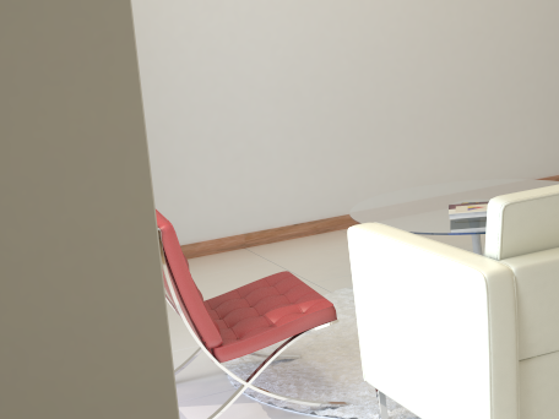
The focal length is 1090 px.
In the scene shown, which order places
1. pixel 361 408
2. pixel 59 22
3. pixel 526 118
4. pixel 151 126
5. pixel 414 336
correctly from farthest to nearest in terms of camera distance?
pixel 526 118, pixel 151 126, pixel 361 408, pixel 414 336, pixel 59 22

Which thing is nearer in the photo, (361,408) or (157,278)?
(157,278)

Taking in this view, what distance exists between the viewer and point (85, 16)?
1143 mm

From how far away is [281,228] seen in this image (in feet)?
24.7

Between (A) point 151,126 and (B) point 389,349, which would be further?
(A) point 151,126

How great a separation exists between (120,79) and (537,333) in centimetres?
235

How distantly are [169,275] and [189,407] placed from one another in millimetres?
691

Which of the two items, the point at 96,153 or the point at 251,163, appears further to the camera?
the point at 251,163

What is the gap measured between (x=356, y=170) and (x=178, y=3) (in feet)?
5.69

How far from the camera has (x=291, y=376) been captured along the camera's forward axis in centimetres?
475

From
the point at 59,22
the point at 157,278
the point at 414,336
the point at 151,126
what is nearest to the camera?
the point at 59,22

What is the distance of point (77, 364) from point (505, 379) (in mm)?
2248

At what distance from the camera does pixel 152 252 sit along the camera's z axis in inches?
47.4

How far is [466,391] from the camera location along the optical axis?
11.1 feet

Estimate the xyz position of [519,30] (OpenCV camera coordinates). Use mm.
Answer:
(1795, -1333, 7998)

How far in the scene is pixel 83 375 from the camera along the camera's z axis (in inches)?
47.0

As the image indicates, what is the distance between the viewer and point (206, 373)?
496 cm

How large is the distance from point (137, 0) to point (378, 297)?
375 cm

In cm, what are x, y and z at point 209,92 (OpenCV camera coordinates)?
(-47, -78, 723)

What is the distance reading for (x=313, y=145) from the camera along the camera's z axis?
24.7 ft

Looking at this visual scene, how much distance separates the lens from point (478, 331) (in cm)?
323

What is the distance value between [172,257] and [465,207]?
201 cm

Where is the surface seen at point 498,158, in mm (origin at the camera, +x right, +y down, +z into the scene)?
(1625, -376, 8071)
